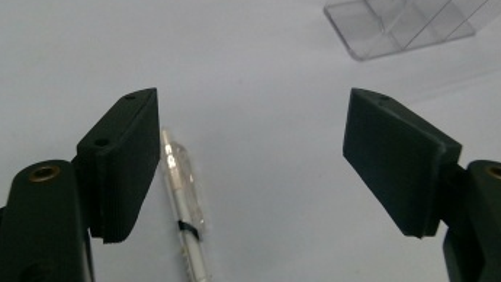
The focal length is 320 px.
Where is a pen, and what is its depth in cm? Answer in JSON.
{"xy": [180, 212], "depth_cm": 17.0}
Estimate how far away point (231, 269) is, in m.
0.16
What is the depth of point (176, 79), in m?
0.21
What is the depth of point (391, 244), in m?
0.18
